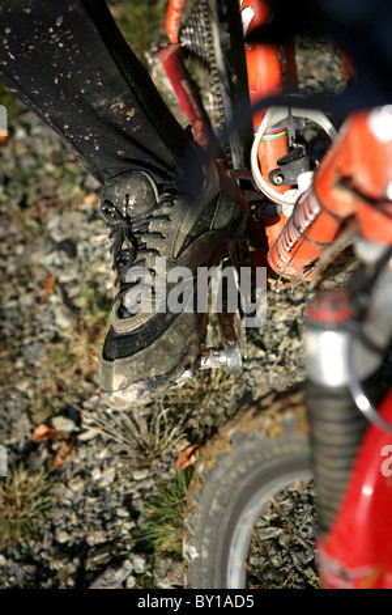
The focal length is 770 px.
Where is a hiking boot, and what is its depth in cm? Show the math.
Pixel: (136, 259)
Opposite edges: (126, 408), (209, 160)
Size in pixels = sqrt((209 - 126)^2 + (408 - 160)^2) = 262 px
Physical size ≈ 29.4 cm
Depth = focal length * physical size / size in pixels = 770 * 29.4 / 262 = 86.4 cm
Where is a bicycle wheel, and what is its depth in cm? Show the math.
Pixel: (252, 503)
Opposite edges: (237, 586), (276, 395)
Size in pixels = sqrt((276 - 237)^2 + (586 - 395)^2) = 195 px
Physical size ≈ 19.2 cm
Depth = focal length * physical size / size in pixels = 770 * 19.2 / 195 = 75.8 cm
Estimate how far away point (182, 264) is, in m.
0.868
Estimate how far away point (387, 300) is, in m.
0.620
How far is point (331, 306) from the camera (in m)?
0.635
